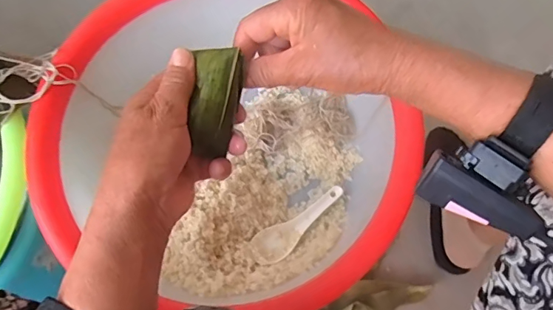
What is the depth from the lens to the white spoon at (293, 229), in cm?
49.2
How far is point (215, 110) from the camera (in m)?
0.30
